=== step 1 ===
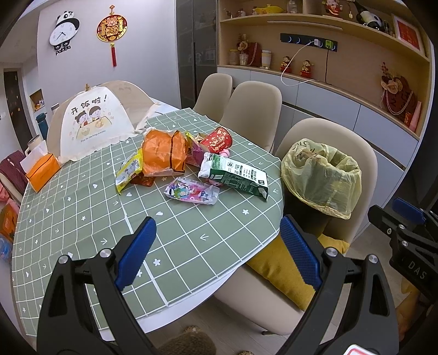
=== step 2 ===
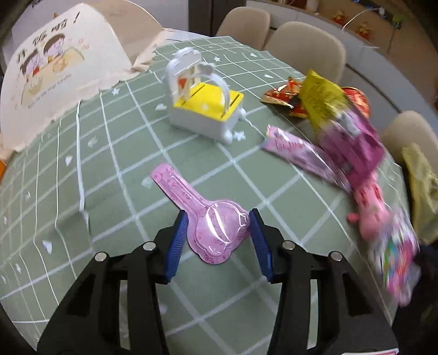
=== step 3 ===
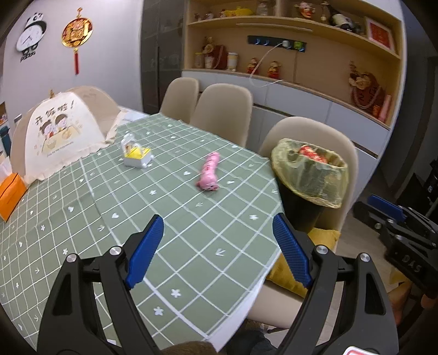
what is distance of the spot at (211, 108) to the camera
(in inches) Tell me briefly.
I'd say 42.4 in.
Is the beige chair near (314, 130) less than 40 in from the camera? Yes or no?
yes
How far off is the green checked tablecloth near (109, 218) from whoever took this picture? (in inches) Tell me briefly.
Estimated at 10.9 in.
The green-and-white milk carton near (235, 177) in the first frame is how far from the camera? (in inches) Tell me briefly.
Estimated at 13.9 in.
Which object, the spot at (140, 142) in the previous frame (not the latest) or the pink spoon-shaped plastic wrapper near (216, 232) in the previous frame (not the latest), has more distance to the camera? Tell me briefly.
The spot at (140, 142) in the previous frame (not the latest) is deeper.
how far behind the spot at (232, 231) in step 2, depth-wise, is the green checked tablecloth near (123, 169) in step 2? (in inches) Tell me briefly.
Around 0.8 in, I think.
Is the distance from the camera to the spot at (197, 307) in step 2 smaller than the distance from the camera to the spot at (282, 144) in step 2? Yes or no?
yes
